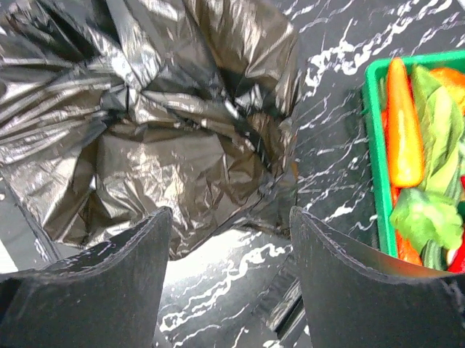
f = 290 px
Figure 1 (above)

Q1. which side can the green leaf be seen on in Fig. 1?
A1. Right.

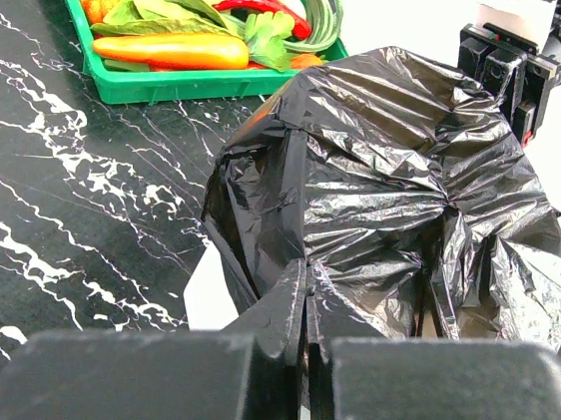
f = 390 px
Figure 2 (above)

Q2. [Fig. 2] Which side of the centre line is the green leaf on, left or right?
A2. Left.

